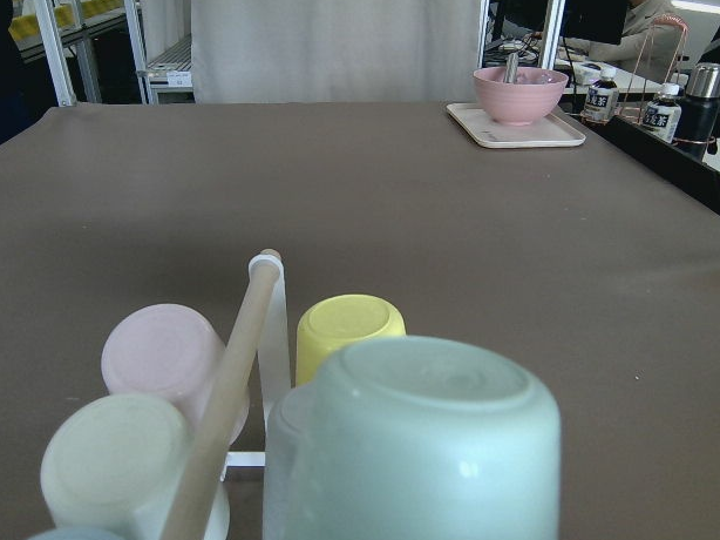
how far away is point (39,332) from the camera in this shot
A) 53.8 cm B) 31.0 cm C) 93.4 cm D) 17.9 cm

A)

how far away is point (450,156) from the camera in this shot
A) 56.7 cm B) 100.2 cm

B)

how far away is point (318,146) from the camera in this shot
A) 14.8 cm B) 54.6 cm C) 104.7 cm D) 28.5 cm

C)

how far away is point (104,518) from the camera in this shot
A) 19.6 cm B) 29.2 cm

A)

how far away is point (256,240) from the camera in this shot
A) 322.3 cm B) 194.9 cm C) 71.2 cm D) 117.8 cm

C)

